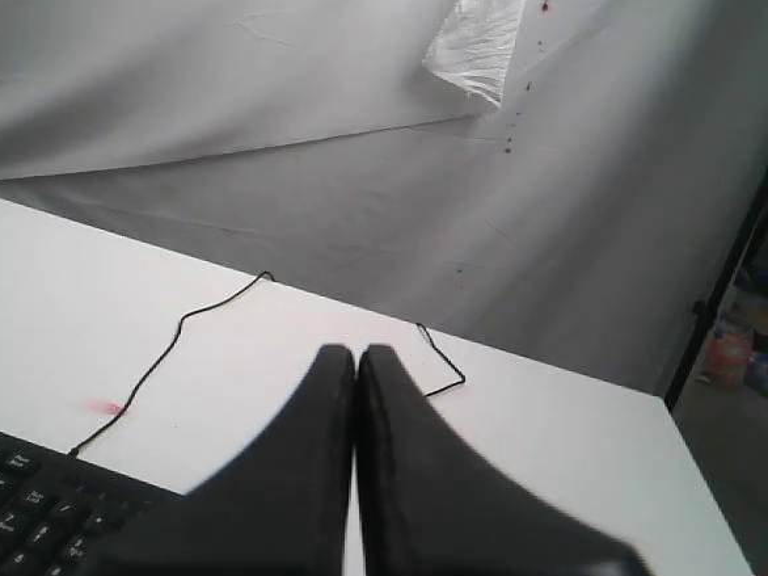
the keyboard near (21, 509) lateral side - left
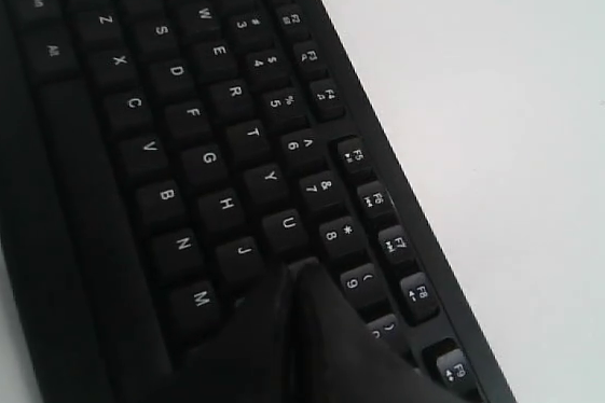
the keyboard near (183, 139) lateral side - left
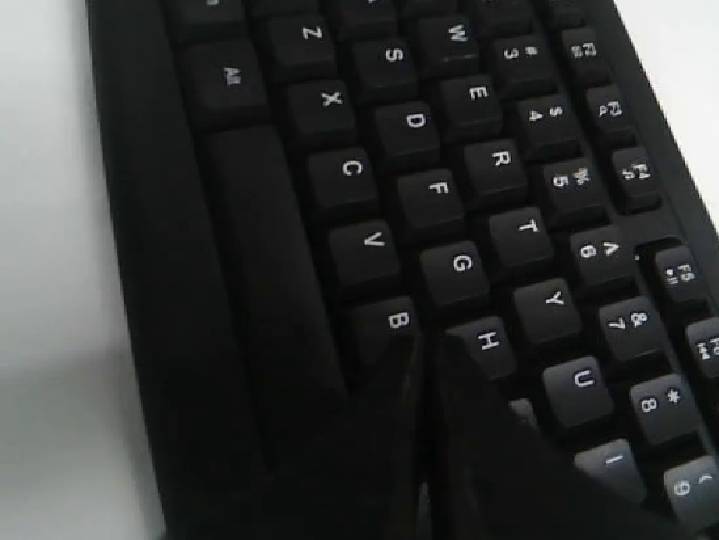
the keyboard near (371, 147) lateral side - left
